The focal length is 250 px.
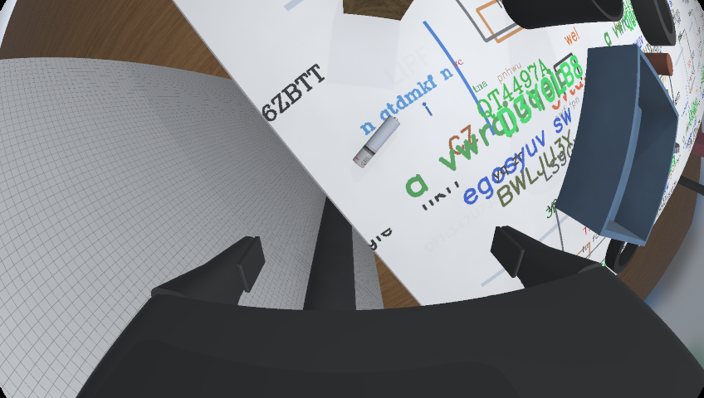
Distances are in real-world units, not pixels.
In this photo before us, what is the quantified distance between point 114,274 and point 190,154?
0.264 meters

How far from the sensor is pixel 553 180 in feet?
0.658

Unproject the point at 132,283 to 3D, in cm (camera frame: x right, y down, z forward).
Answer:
(-21.1, 8.1, 16.3)

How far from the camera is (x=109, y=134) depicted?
20.7 centimetres

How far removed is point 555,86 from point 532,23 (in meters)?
0.070

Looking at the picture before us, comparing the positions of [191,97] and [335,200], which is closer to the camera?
[335,200]

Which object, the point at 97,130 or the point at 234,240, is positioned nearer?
the point at 97,130

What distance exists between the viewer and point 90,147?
0.563ft

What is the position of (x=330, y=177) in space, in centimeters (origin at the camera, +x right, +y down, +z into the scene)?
(-1.7, -1.7, 19.6)

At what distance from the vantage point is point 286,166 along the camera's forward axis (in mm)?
746

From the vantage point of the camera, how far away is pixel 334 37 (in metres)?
0.158

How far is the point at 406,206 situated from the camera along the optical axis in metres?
0.206

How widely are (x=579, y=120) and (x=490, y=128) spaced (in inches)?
5.06

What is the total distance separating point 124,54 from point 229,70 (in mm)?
1321

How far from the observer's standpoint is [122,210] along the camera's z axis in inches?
7.53

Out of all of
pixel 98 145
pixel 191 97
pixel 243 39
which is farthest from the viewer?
pixel 191 97

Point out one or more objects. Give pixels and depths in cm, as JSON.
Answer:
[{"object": "bin", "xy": [611, 147], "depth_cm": 13.6}, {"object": "battery", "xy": [376, 141], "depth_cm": 17.7}]

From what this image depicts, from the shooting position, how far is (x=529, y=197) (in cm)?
20.7
